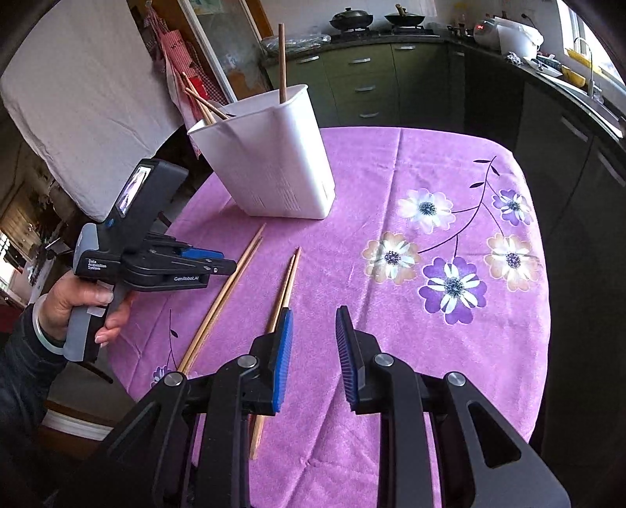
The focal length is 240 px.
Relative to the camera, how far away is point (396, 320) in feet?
0.69

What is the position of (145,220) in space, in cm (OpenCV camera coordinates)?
(-13.1, -2.9, 15.7)

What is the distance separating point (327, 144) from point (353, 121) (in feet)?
4.99

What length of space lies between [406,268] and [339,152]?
0.25 metres

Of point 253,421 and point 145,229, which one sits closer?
point 145,229

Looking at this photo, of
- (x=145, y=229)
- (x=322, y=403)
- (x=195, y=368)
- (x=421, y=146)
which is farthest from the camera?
(x=421, y=146)

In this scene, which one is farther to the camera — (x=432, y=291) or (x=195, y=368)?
(x=195, y=368)

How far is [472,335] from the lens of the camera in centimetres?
17.8

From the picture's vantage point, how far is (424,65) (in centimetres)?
110.2

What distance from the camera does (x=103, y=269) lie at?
0.14 meters

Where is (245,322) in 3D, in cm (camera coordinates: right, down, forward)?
(-7.3, 7.2, 25.7)

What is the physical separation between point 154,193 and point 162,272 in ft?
0.21

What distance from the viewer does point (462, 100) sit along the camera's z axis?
106.1 centimetres

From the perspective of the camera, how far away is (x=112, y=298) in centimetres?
15.7

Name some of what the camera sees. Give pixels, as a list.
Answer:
- white-draped chair [78,97]
- dark counter [553,86]

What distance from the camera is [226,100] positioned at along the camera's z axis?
3.380 ft

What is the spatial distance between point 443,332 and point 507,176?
271mm

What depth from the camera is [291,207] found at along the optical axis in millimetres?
304
